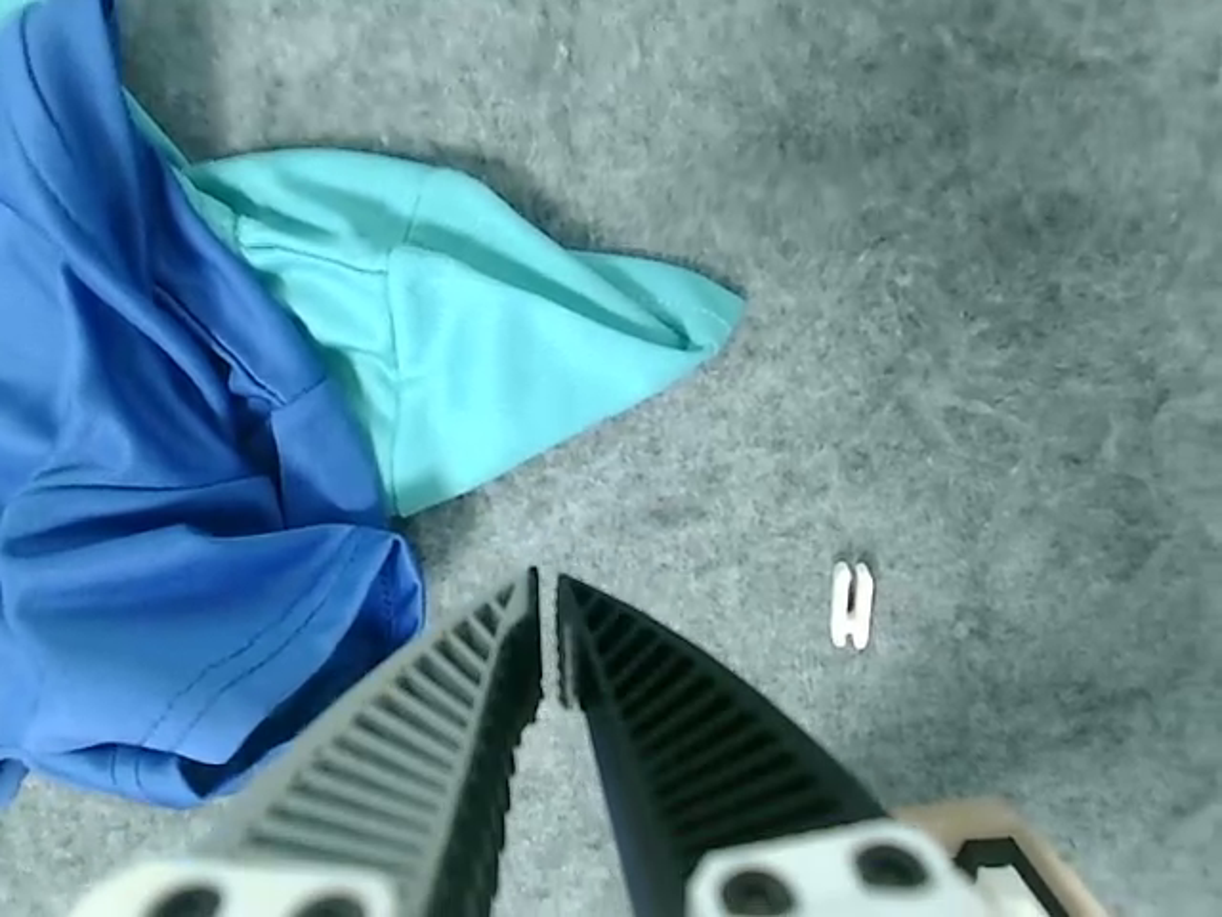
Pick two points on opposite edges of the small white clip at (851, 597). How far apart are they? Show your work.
Actual size ≈ 2.4 cm
Opposite edges: (849, 646), (854, 564)
Apparent size = √((854 - 849)² + (646 - 564)²) = 82 px
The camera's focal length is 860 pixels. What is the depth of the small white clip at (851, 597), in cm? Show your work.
Depth = focal length × actual size / apparent size = 860 × 2.4 / 82 = 25.2 cm
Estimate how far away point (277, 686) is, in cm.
18.8
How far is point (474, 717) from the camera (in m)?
0.096
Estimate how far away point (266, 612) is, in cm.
20.1
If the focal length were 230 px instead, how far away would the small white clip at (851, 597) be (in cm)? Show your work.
Depth = focal length × actual size / apparent size = 230 × 2.4 / 82 = 6.7 cm
